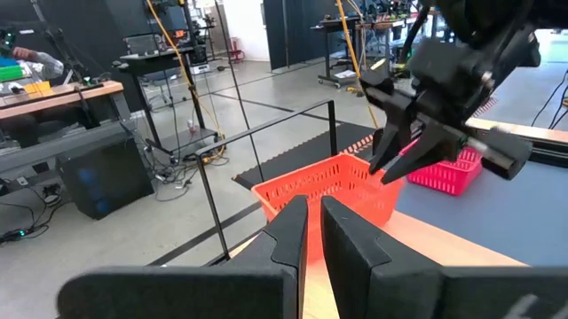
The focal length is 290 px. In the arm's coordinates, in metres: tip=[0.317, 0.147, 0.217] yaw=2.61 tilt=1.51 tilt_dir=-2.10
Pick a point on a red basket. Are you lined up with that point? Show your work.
Red basket: pixel (446, 176)
Spot straight below the gripper: below the image
Offset right in the image ≈ 0.231 m
Offset up in the image ≈ 0.321 m
Image right, in the arm's axes = (cos(yaw), sin(yaw)) = (cos(2.61), sin(2.61)) = (-0.862, 0.507)
Image up, in the arm's axes = (-sin(yaw), cos(yaw)) = (-0.507, -0.862)
Move = offset right × image right + offset up × image up = 0.231 × (-0.862, 0.507) + 0.321 × (-0.507, -0.862) = (-0.362, -0.160) m
Target = tip + move = (0.317, 0.147) + (-0.362, -0.160) = (-0.045, -0.013) m
Length of the move = √((-0.362)² + (-0.160)²) = 0.396 m
Lined up (within 0.02 m)? 0.396 ≥ 0.02, so no
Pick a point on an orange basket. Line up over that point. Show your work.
Orange basket: pixel (338, 177)
Spot straight below the gripper: below the image
Offset right in the image ≈ 0.050 m
Offset up in the image ≈ 0.272 m
Image right, in the arm's axes = (cos(yaw), sin(yaw)) = (cos(2.61), sin(2.61)) = (-0.862, 0.507)
Image up, in the arm's axes = (-sin(yaw), cos(yaw)) = (-0.507, -0.862)
Move = offset right × image right + offset up × image up = 0.050 × (-0.862, 0.507) + 0.272 × (-0.507, -0.862) = (-0.181, -0.209) m
Target = tip + move = (0.317, 0.147) + (-0.181, -0.209) = (0.136, -0.062) m
Length of the move = √((-0.181)² + (-0.209)²) = 0.276 m
Already lined up (within 0.02 m)? 0.276 ≥ 0.02, so no
